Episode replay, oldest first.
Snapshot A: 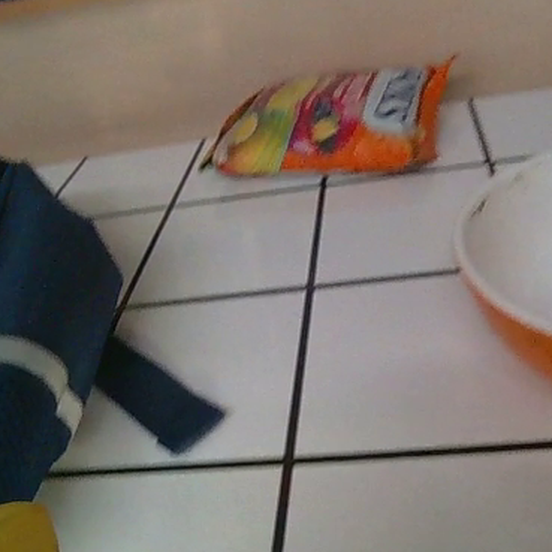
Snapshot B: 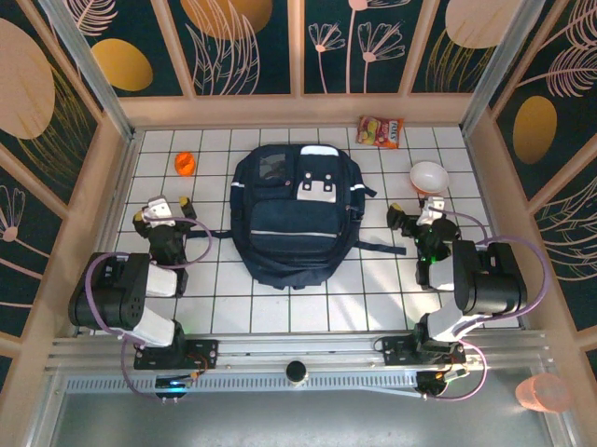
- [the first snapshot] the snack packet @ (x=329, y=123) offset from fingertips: 0.3 centimetres left / 1.5 centimetres up / 30.5 centimetres forward
